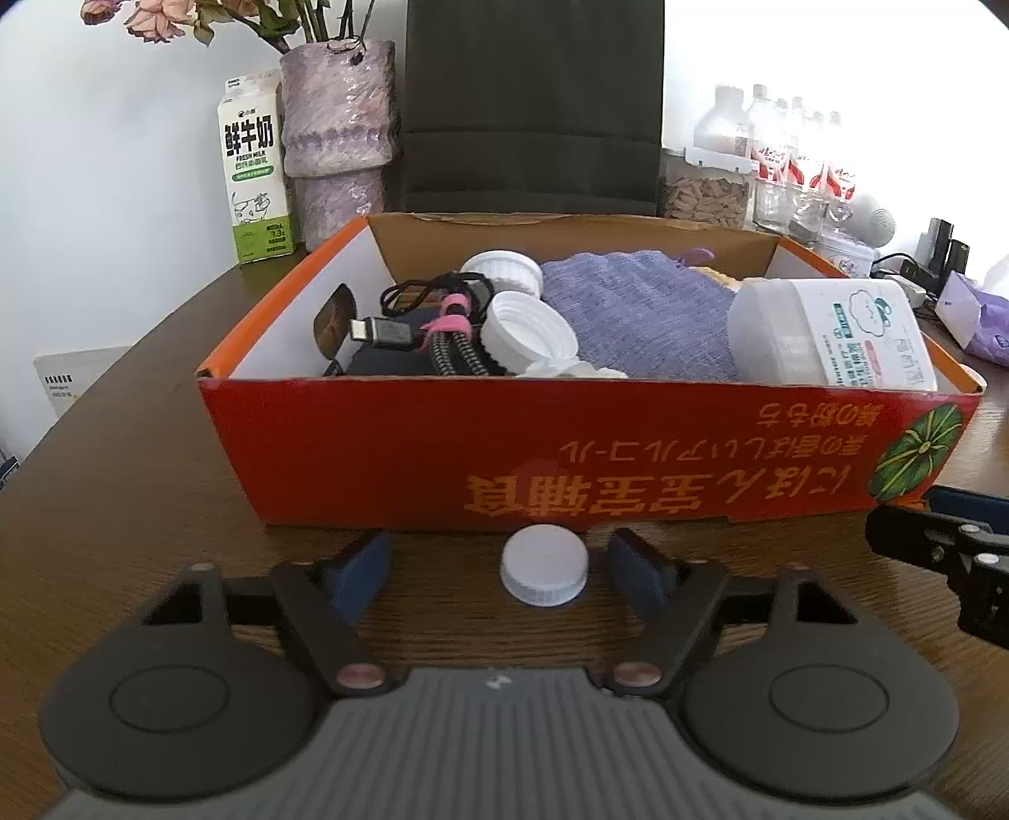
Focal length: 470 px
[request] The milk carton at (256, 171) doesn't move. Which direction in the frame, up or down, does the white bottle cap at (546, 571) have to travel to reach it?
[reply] up
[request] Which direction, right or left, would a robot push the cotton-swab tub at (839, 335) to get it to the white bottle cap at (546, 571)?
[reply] left
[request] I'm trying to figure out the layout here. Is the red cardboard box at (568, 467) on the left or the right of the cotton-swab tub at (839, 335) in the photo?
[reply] left
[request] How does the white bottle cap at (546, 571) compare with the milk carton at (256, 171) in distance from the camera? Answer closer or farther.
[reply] closer
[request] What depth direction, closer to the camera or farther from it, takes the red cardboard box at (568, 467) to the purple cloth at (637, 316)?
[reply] farther
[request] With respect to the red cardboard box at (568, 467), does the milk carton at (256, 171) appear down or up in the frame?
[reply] up
